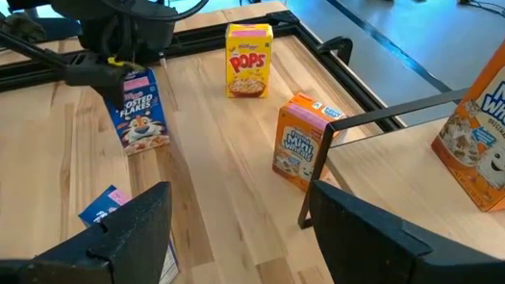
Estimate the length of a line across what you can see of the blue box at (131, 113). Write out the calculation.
True span ≈ 7.1 cm
Edge pixels: (112, 119), (161, 105)
Span in the image = sqrt((161 - 112)^2 + (119 - 105)^2) = 51 px
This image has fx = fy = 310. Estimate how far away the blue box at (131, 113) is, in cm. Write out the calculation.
Depth = focal length * true span / span in the image = 310 * 7.1 / 51 = 43.2 cm
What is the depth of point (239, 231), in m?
0.401
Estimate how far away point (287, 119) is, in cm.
38.1
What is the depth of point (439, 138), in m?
0.277
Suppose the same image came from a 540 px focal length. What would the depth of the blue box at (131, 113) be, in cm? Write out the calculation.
Depth = focal length * true span / span in the image = 540 * 7.1 / 51 = 75.2 cm
